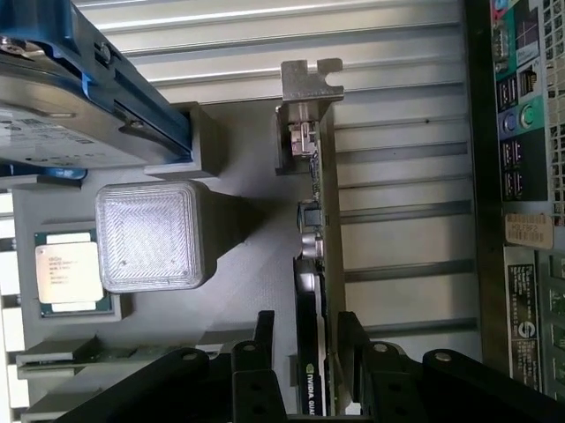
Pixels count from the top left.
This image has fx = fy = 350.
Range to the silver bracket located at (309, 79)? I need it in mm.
106 mm
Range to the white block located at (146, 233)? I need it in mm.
90 mm
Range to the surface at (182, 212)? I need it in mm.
89 mm
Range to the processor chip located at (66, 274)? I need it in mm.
216 mm
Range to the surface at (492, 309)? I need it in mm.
213 mm
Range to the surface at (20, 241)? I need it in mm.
232 mm
